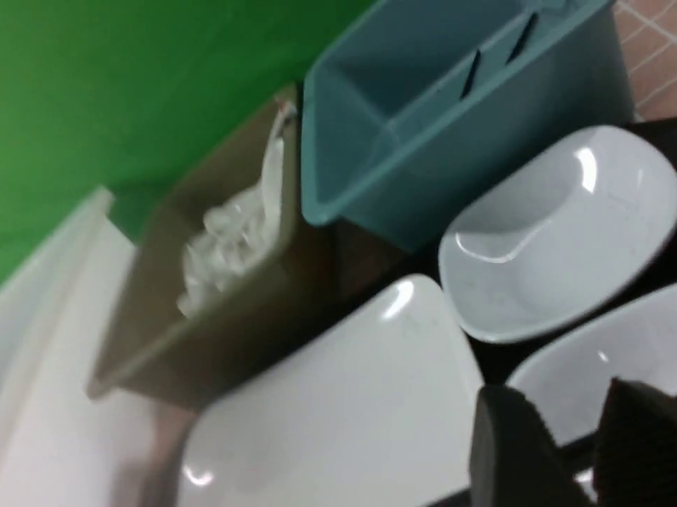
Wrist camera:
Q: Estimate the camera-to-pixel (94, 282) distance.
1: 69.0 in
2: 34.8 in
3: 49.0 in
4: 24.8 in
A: 4
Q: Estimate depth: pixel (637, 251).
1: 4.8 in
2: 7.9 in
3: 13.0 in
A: 3
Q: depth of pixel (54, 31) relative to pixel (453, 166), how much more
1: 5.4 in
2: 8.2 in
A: 2
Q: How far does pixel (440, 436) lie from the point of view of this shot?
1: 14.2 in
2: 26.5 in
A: 1
